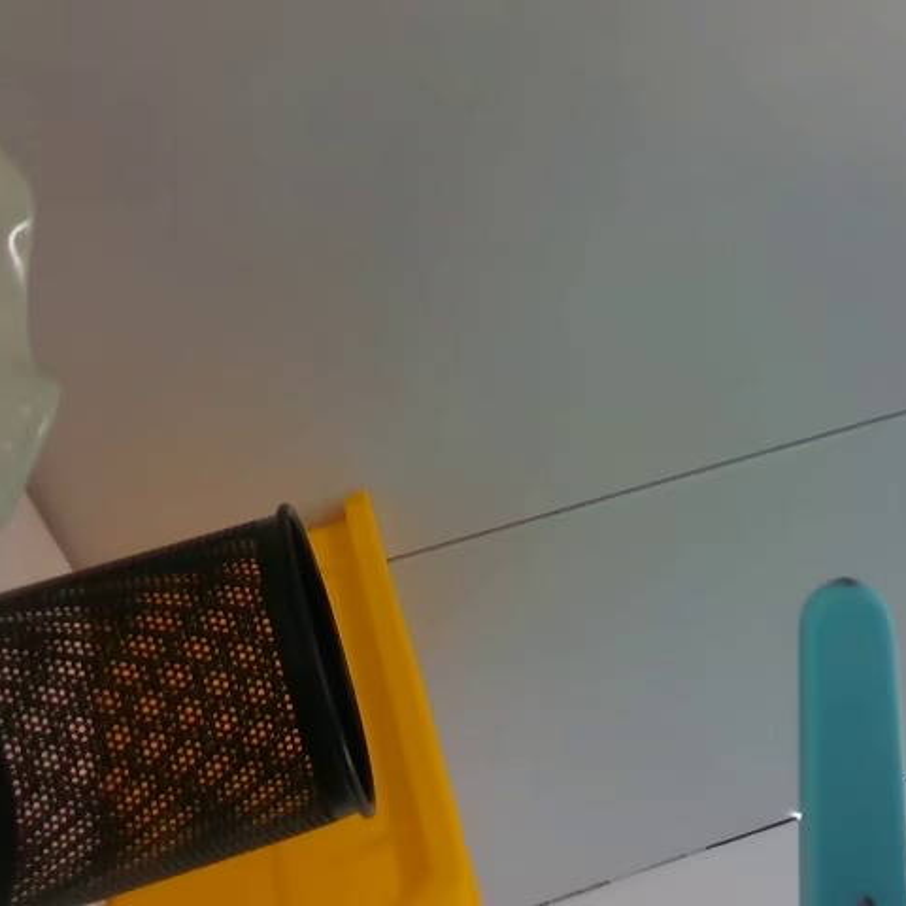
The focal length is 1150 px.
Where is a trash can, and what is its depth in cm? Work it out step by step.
Pixel: (172, 727)
Endpoints: (98, 568), (192, 869)
Size in the image = √((192 − 98)² + (869 − 568)²) = 315 px
Physical size ≈ 7.4 cm
Depth = focal length × physical size ÷ size in the image = 1150 × 7.4 ÷ 315 = 27.0 cm
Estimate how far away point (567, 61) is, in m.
0.388
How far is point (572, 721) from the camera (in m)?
0.660
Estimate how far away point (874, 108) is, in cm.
43.9
